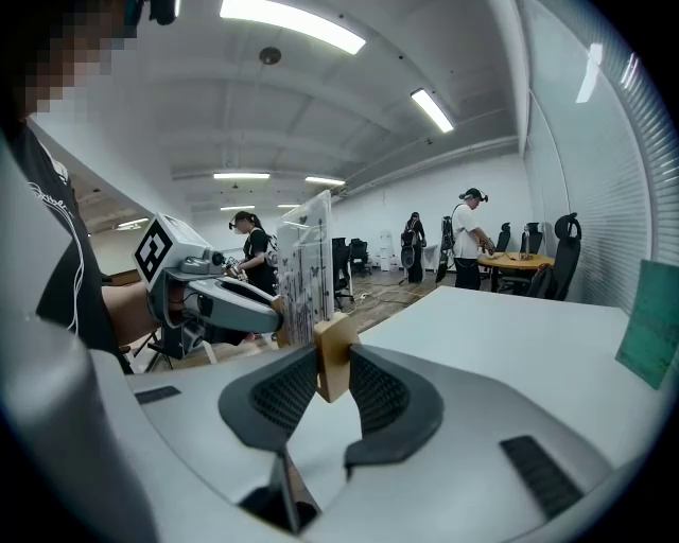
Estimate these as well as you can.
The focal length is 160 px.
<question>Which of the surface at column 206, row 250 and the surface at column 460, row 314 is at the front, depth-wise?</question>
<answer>The surface at column 206, row 250</answer>
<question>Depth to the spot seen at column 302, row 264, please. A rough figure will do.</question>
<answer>Approx. 121 millimeters</answer>
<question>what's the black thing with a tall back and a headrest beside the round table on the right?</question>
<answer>it's an office chair.</answer>
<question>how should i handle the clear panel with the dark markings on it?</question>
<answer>hold it gently by its edges so you don't bend it or smudge it.</answer>
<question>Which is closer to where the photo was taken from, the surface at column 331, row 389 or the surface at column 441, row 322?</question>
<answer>The surface at column 331, row 389</answer>
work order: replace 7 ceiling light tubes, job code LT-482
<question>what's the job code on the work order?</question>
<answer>it's LT-482</answer>
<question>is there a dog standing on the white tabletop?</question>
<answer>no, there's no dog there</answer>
